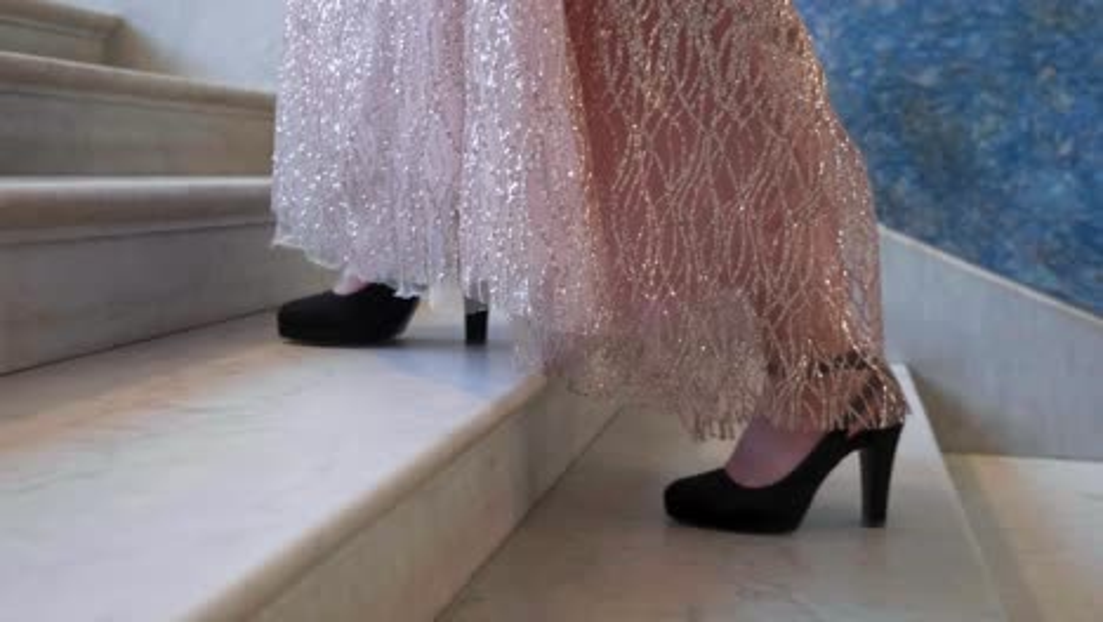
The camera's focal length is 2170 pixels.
Input: Let me know the depth of the shoe heel at (877, 474). (Unit: cm) Use a full sentence.
Output: The camera is separated from the shoe heel at (877, 474) by 211 centimetres.
Input: Camera-to-spot at pixel (649, 217) range? (Unit: cm) Use a full sentence.
Output: Relative to the camera, the spot at pixel (649, 217) sits at a depth of 199 centimetres.
Input: camera to the black high heel shoe at (797, 484) distance pls
(Unit: cm) Use a full sentence.
Output: From where the picture was taken, the black high heel shoe at (797, 484) is about 208 centimetres away.
Input: How far off is the spot at pixel (486, 203) from whoever took this picture? (Unit: cm) Use a full sentence.
Output: The range from the camera to the spot at pixel (486, 203) is 197 centimetres.
Input: Tell me how far it is between the black high heel shoe at (797, 484) and the shoe heel at (877, 474). (Unit: cm) Use a full sentence.
Output: A string stretched from the black high heel shoe at (797, 484) to the shoe heel at (877, 474) would measure 9 centimetres.
Input: From the camera, how far is the spot at pixel (404, 246)? (Unit: cm) Use a full sentence.
Output: The range from the camera to the spot at pixel (404, 246) is 212 centimetres.
Input: Work out how far the spot at pixel (760, 76) is from the camera's viewpoint. (Unit: cm) Use a full sentence.
Output: The spot at pixel (760, 76) appears at a camera distance of 198 centimetres.
